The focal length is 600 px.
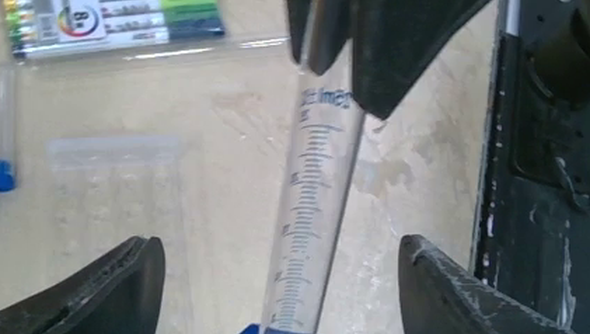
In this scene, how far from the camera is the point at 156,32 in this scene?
0.413 m

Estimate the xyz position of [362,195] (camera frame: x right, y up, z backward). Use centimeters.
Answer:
(4.7, -2.0, -42.0)

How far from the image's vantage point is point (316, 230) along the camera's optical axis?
0.173m

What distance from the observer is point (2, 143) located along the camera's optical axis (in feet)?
1.217

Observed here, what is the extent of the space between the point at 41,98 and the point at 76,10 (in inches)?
2.51

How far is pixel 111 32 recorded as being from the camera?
405 mm

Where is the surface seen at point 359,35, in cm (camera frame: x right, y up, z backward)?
(1.5, 3.0, -13.6)

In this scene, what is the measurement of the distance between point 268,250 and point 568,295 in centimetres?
21.5

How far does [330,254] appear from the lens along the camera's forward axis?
0.181 m

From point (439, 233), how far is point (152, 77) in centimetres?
22.7

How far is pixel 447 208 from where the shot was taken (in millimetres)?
433

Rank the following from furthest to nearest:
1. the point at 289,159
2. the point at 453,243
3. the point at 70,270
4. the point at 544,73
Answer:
the point at 544,73 > the point at 453,243 > the point at 70,270 > the point at 289,159

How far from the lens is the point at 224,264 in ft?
1.244

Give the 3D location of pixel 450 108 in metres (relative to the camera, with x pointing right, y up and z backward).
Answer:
(0.122, 0.045, -0.466)

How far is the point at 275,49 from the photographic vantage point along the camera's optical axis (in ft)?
1.460

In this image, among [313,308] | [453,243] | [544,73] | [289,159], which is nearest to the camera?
[289,159]

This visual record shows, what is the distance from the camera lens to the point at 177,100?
1.348 ft

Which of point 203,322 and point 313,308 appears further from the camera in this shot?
point 203,322

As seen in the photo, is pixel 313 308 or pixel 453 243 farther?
pixel 453 243

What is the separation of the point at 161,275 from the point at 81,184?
0.244 m

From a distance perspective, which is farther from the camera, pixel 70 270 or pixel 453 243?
pixel 453 243

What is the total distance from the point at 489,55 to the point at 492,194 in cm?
12.7

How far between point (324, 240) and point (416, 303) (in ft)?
0.176
